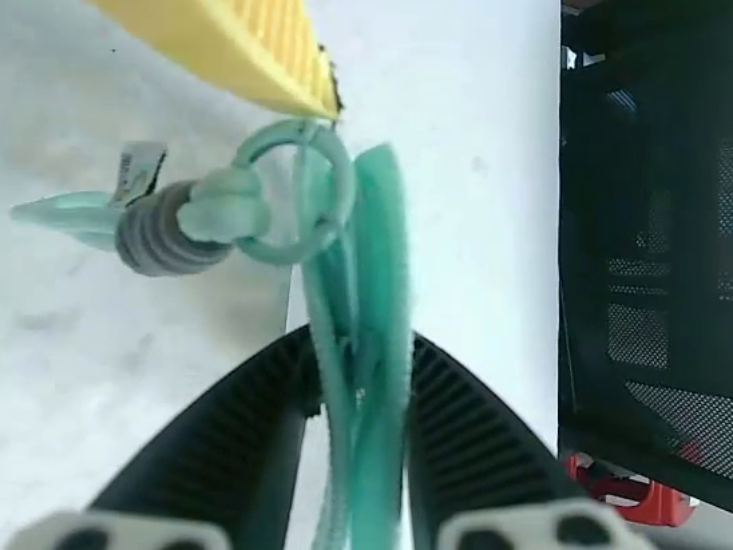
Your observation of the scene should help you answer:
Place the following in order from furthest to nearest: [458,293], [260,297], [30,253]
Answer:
[458,293] > [260,297] > [30,253]

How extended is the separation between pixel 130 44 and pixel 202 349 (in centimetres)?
13.1

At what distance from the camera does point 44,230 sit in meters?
0.226

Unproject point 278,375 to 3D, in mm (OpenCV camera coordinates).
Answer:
(-18, 20, 123)

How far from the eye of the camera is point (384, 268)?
0.409 ft

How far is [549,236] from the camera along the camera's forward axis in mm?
509

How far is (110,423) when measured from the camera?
0.244m

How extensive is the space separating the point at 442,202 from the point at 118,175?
0.218 meters

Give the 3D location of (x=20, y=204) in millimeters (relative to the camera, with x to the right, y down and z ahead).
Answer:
(-123, -25, 220)

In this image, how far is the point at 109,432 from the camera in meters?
0.243

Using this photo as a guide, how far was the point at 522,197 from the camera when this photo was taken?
479 mm

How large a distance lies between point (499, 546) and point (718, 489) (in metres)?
0.537

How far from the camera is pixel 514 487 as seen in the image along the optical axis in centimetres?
8.9

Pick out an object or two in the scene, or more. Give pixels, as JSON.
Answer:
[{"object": "teal ring", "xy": [289, 194]}]

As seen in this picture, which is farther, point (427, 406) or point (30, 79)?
point (30, 79)

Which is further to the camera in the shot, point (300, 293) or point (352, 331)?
point (300, 293)

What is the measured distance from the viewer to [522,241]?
0.477 meters

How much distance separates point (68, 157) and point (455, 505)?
0.673 feet
